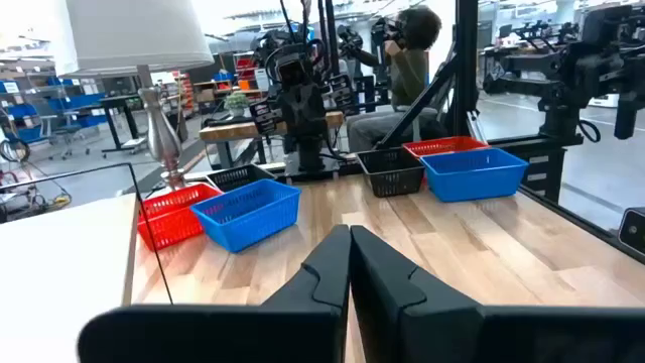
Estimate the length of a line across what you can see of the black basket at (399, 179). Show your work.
Real span ≈ 10.5 cm
Edges: (367, 175), (423, 168)
Apparent span = √((423 - 367)² + (175 - 168)²) = 56 px
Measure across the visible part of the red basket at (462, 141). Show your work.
Real span ≈ 14.9 cm
Edges: (408, 151), (479, 141)
Apparent span = √((479 - 408)² + (151 - 141)²) = 72 px
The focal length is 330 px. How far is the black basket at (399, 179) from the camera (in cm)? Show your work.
Distance from the camera = focal length × real span / apparent span = 330 × 10.5 / 56 = 61.9 cm
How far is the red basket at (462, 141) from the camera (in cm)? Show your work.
Distance from the camera = focal length × real span / apparent span = 330 × 14.9 / 72 = 68.3 cm
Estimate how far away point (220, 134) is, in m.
1.839
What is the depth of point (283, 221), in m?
0.551
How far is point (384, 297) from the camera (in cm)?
6.6
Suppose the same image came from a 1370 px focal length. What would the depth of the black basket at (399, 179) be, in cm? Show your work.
Distance from the camera = focal length × real span / apparent span = 1370 × 10.5 / 56 = 256.9 cm
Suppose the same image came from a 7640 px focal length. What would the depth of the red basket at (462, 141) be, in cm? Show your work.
Distance from the camera = focal length × real span / apparent span = 7640 × 14.9 / 72 = 1581.1 cm
